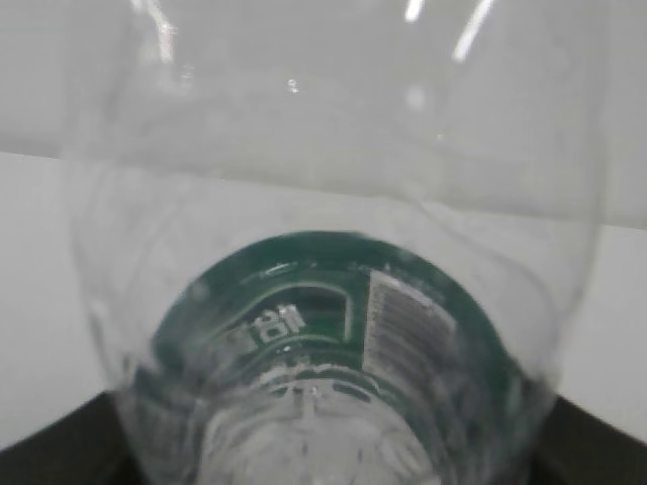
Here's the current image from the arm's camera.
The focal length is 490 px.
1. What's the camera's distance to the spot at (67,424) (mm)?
72 mm.
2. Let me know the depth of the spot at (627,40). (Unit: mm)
349 mm.
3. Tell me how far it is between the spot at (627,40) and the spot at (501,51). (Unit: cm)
8.4 cm.
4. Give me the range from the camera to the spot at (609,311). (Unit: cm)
31.7 cm.
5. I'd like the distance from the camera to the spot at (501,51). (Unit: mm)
362 mm.
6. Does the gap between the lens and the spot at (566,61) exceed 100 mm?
Yes.
